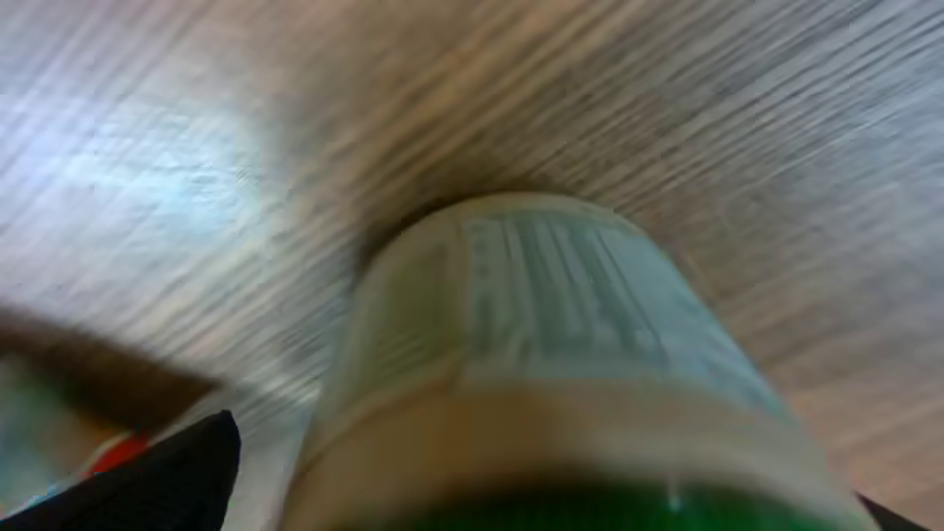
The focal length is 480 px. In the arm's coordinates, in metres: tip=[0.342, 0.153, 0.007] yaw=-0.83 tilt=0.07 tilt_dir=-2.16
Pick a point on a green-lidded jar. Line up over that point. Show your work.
Green-lidded jar: pixel (552, 400)
Going straight down, the gripper lands at: (466, 383)
Gap right in the image: about 0.010 m
Gap up in the image: about 0.036 m (measured parallel to the ground, though from here the point appears below the landing spot)
Image right, in the arm's axes = (cos(yaw), sin(yaw)) = (cos(-0.83), sin(-0.83)) = (0.675, -0.738)
Image up, in the arm's axes = (-sin(yaw), cos(yaw)) = (0.738, 0.675)
Move = gap right * image right + gap up * image up = 0.010 * (0.675, -0.738) + 0.036 * (0.738, 0.675) = (0.033, 0.017) m
Goal = tip + move = (0.342, 0.153) + (0.033, 0.017) = (0.375, 0.170) m
Length of the move = sqrt(0.033^2 + 0.017^2) = 0.037 m
Already lined up (within 0.02 m)? 0.037 >= 0.02, so no
